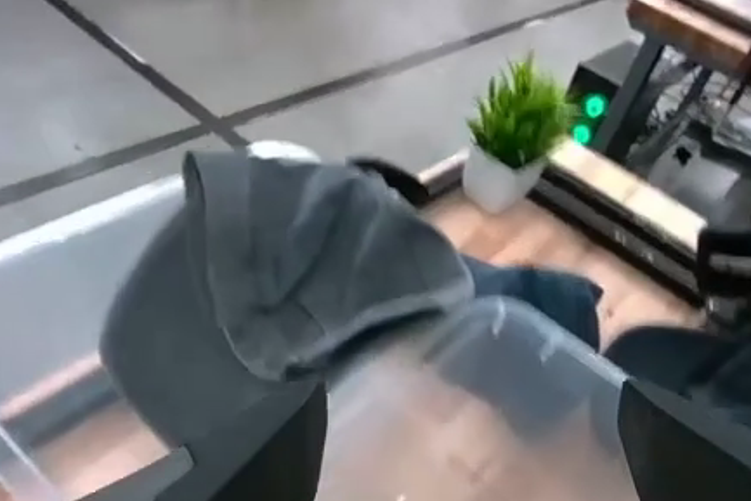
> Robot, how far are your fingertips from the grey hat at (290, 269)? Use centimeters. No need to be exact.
30 cm
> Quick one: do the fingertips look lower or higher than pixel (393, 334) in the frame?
lower
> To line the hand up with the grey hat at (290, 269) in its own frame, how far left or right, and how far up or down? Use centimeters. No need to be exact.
11 cm left, then 5 cm down
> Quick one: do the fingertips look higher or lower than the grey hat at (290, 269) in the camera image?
lower
